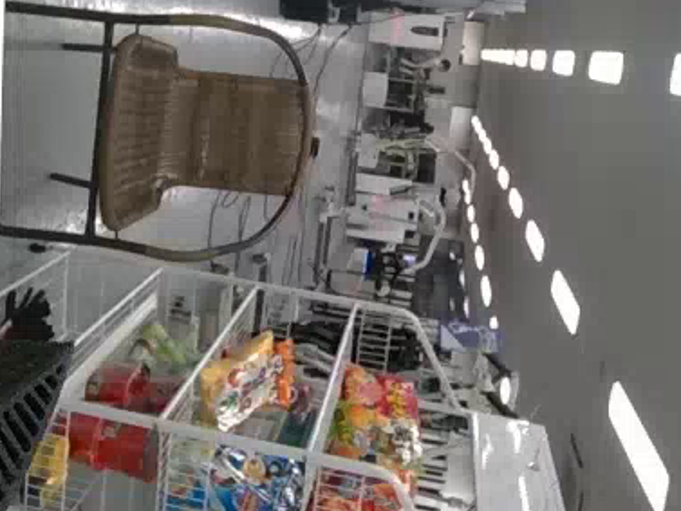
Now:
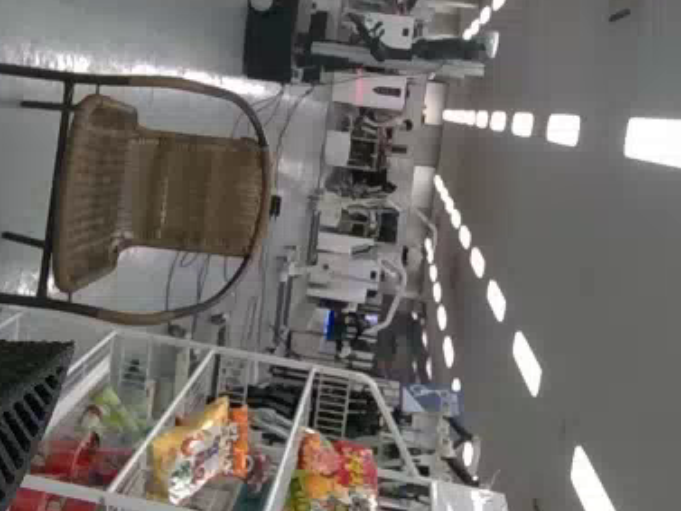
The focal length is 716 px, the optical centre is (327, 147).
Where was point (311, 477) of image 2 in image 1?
[354, 408]
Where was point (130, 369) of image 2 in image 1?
[176, 304]
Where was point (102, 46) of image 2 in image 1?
out of view
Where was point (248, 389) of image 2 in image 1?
[291, 324]
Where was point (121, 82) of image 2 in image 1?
[161, 21]
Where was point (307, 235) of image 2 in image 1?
[346, 177]
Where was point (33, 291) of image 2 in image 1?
[81, 230]
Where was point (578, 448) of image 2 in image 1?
[616, 385]
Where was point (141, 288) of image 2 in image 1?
[185, 226]
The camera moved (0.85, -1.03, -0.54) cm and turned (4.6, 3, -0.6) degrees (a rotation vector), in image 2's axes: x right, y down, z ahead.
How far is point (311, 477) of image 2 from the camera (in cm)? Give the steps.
Same point in image 1: (354, 408)
Lens distortion: small
Without the rotation = (354, 408) rotated by (-4.6, -3, 0.6) degrees = (314, 475)
Shift in x = 314 − 311 = 3 px, too small to triangulate
Estimated depth ≈ 165.5 cm
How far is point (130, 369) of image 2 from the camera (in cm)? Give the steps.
Same point in image 1: (176, 304)
Lens distortion: small
Without the rotation = (176, 304) rotated by (-4.6, -3, 0.6) degrees = (131, 366)
Shift in y = 366 − 369 = -3 px, too small to triangulate
Estimated depth ≈ 319.9 cm
